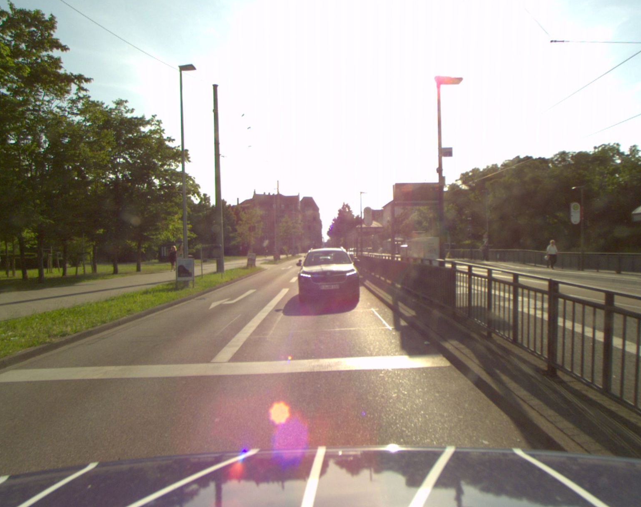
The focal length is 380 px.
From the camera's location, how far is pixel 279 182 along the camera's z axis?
176 feet

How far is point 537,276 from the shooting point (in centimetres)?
1923

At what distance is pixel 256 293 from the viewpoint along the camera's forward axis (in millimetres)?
14953

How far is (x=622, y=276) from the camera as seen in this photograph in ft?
55.9

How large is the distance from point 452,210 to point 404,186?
1153 inches

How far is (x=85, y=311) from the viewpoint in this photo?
9721 millimetres

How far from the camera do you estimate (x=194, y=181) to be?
2527 cm

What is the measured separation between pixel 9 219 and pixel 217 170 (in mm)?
10810

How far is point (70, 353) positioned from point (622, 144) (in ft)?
231

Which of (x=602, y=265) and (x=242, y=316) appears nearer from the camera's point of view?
(x=242, y=316)

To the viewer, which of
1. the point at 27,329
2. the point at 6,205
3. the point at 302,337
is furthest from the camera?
the point at 6,205

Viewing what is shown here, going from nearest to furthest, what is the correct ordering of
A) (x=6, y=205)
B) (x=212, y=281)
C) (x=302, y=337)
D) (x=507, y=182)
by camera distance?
(x=302, y=337) → (x=6, y=205) → (x=212, y=281) → (x=507, y=182)

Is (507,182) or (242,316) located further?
(507,182)

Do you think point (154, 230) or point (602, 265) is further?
point (154, 230)

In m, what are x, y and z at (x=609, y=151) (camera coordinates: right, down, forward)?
(39.77, -14.04, 52.49)

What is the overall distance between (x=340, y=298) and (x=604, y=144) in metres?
63.7

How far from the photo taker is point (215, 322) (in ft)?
29.3

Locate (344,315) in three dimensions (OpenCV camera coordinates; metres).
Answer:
(0.57, 1.49, 9.05)

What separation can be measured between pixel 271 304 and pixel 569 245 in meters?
43.9

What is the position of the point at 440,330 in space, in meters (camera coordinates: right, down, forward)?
(2.05, 1.33, 6.49)

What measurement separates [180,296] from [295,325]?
663cm

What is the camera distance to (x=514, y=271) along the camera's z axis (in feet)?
72.3

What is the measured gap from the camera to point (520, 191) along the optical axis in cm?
4211
